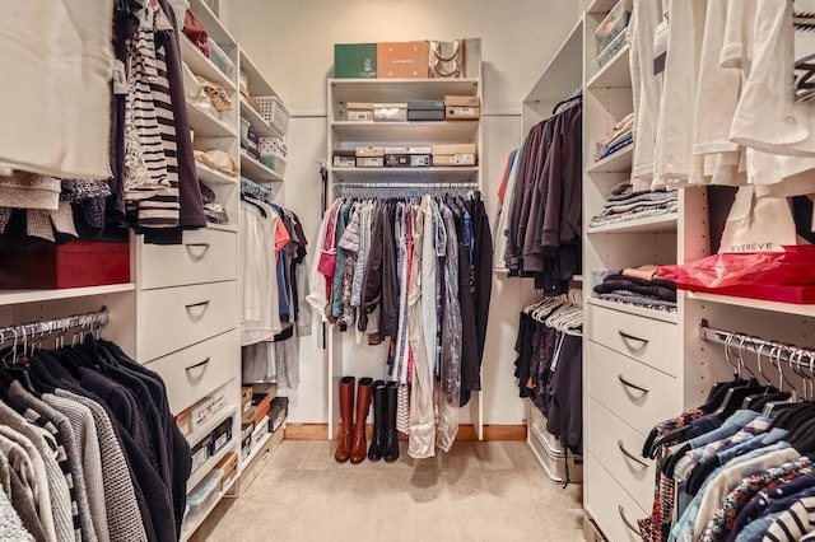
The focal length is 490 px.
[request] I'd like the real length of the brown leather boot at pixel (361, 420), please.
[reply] ~0.43 m
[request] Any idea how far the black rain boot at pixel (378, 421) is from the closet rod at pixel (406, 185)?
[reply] ~1.22 m
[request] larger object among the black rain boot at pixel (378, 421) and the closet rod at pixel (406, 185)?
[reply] The closet rod
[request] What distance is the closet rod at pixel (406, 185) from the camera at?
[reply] ~2.53 m
